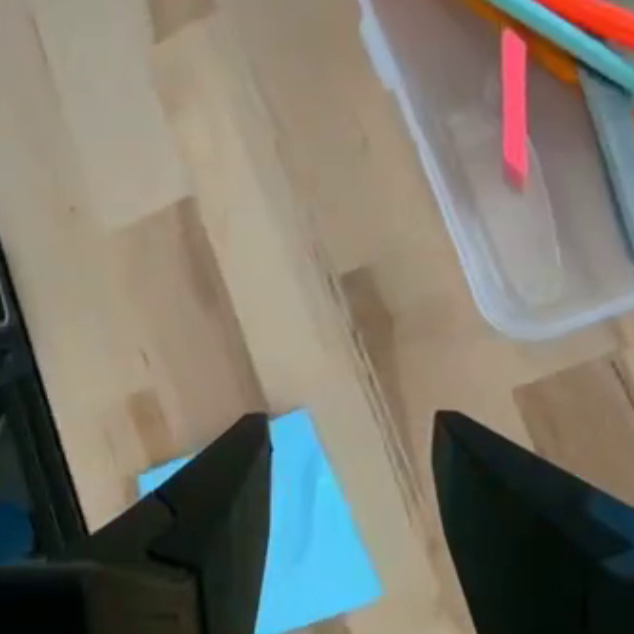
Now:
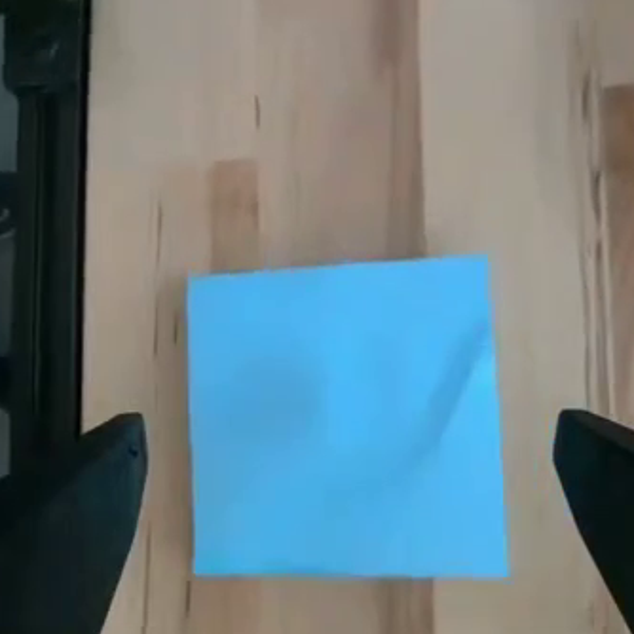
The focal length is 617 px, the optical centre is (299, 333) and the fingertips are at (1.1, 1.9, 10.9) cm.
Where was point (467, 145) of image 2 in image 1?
[273, 337]
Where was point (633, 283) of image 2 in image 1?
[395, 391]
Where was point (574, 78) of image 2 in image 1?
[322, 278]
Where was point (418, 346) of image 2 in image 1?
[283, 474]
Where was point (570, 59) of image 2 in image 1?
[316, 267]
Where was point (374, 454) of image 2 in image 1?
[280, 549]
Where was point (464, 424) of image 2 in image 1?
[325, 513]
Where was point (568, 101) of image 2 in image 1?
[323, 292]
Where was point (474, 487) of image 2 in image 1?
[344, 549]
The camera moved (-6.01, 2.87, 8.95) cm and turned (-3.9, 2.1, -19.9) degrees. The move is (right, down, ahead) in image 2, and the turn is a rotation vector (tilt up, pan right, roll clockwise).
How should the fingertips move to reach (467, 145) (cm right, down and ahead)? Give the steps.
In image 1: (273, 337)
Lens distortion: small
Without the rotation = (273, 337) rotated by (3.9, -2.1, 19.9) degrees = (258, 283)
Shift in x = 258 - 467 = -209 px
Pixels from centre = 258 - 299 = -41 px
Depth = (focal length × move right - pixels from centre × move ahead) / shift = (617 × (-6.01) - (-41) × 8.95) / (-209) = (-3708.17 - (-366.95)) / (-209) = -3341.22 / (-209) = 16.0 cm
Right of the camera = (x - centre x) × depth / focal length = (467 - 299) × 16.0 / 617 = 4.4 cm
Down from the camera = (y - centre y) × depth / focal length = (145 - 333) × 16.0 / 617 = -4.9 cm
Offset = (right, down, depth) - fingertips = (4.4, -4.9, 16.0) - (1.1, 1.9, 10.9) = (3.3, -6.8, 5.1) cm
Would the fingertips close on that exact spot? no
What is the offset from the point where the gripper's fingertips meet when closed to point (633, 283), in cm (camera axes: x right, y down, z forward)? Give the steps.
In image 1: (395, 391)
Lens distortion: small
Without the rotation = (395, 391) rotated by (3.9, -2.1, 19.9) degrees = (354, 375)
Shift in x = 354 - 633 = -279 px
Pixels from centre = 354 - 299 = 55 px
Depth = (focal length × move right - pixels from centre × move ahead) / shift = (617 × (-6.01) - 55 × 8.95) / (-279) = (-3708.17 - 492.25) / (-279) = -4200.42 / (-279) = 15.1 cm
Right of the camera = (x - centre x) × depth / focal length = (633 - 299) × 15.1 / 617 = 8.2 cm
Down from the camera = (y - centre y) × depth / focal length = (283 - 333) × 15.1 / 617 = -1.2 cm
Offset = (right, down, depth) - fingertips = (8.2, -1.2, 15.1) - (1.1, 1.9, 10.9) = (7.1, -3.1, 4.2) cm
Would the fingertips close on that exact spot? no
